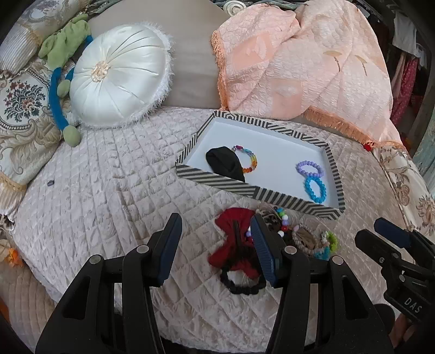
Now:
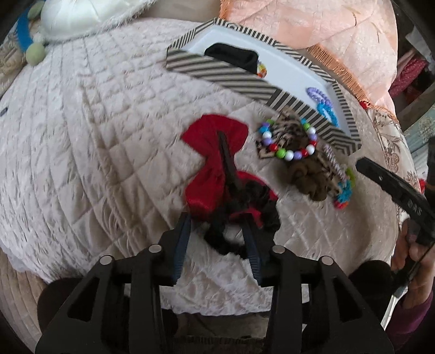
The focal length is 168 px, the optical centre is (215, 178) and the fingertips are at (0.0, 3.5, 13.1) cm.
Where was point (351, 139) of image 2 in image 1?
[332, 208]
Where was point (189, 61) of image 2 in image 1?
[192, 173]
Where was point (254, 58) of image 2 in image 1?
[236, 165]
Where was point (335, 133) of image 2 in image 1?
[315, 207]
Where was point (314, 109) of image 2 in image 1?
[290, 195]
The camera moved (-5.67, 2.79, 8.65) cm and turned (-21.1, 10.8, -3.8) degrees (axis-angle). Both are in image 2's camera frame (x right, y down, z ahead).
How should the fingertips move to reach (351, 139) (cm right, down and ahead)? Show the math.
Same point in image 1: (332, 208)
Lens distortion: too large to triangulate
Depth ~ 19.2 cm
Right of the camera ~ 21.3 cm
Down from the camera ~ -6.0 cm
Offset = (right, down, depth) - fingertips = (21.3, -6.0, 19.2) - (0.0, 3.5, 13.1) = (21.3, -9.5, 6.1) cm
Is that point where the fingertips would close? no
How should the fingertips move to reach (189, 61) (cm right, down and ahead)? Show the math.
Same point in image 1: (192, 173)
Lens distortion: too large to triangulate
Depth ~ 17.1 cm
Right of the camera ~ -3.2 cm
Down from the camera ~ -14.6 cm
Offset = (right, down, depth) - fingertips = (-3.2, -14.6, 17.1) - (0.0, 3.5, 13.1) = (-3.2, -18.1, 4.0) cm
Is that point where the fingertips would close? no
